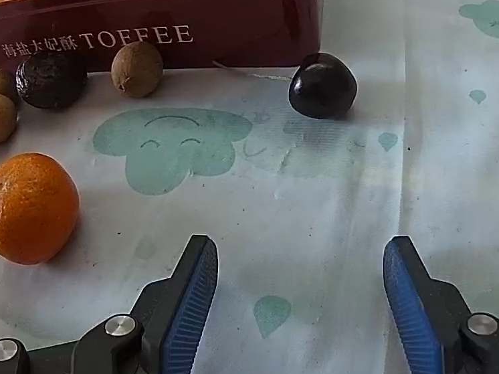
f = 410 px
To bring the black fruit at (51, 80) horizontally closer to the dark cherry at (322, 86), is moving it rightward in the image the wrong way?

No.

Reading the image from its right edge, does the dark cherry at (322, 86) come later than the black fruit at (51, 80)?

No.

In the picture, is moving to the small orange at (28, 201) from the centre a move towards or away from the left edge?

Towards.

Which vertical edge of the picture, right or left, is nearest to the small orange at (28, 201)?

Left.

